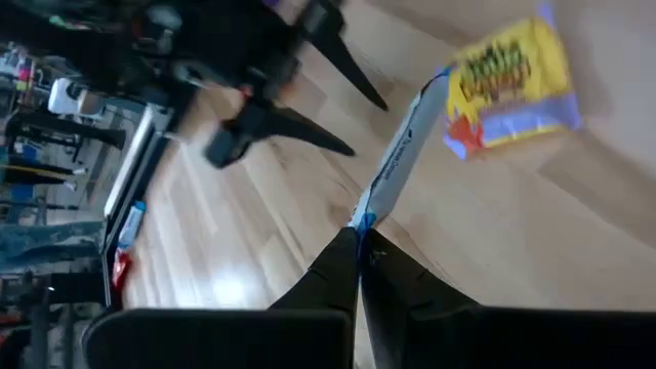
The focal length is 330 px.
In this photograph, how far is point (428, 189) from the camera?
0.230 metres

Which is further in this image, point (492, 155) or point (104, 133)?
point (104, 133)

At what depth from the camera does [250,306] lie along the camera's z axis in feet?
1.137

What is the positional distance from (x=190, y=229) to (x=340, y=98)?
30.4 centimetres

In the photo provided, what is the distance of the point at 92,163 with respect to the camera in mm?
4804

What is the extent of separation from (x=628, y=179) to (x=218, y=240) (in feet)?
1.273

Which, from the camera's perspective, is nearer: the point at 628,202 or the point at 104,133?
the point at 628,202

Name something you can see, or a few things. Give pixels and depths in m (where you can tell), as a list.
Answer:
- bar (361, 213)
- yellow packet (508, 83): 0.191 m

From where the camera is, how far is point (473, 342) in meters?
0.039

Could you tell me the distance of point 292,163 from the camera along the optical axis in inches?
13.33

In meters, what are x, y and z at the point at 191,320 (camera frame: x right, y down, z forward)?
(-0.014, 0.014, 0.034)

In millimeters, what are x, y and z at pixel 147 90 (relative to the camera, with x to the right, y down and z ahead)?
(-292, -154, 526)

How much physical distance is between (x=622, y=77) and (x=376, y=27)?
0.183 meters

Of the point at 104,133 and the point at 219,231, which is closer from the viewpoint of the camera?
the point at 219,231

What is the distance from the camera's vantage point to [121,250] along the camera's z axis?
2.068ft

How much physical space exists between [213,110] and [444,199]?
0.381 metres

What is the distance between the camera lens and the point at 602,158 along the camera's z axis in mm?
167

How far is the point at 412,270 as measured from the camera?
0.074 meters
